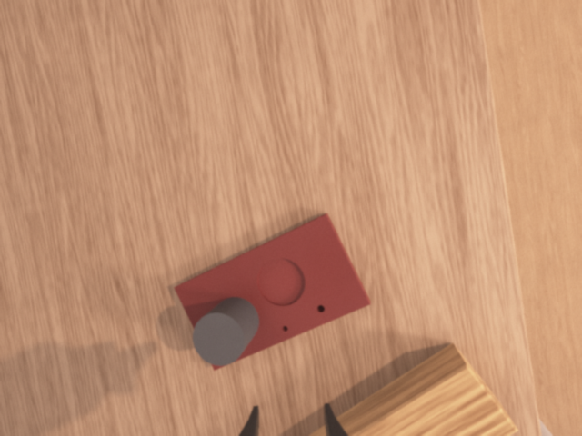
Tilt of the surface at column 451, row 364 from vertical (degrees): 0
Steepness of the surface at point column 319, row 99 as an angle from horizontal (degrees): 0
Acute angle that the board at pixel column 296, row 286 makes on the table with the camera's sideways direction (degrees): 27
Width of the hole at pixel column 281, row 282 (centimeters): 3.7
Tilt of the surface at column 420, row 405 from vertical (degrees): 90
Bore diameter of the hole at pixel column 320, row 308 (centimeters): 0.6
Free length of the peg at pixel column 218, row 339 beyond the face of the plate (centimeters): 3.8
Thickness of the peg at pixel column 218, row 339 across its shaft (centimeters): 3.7
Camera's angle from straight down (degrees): 11
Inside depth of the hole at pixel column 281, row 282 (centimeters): 0.4
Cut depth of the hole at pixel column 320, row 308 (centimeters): 0.7
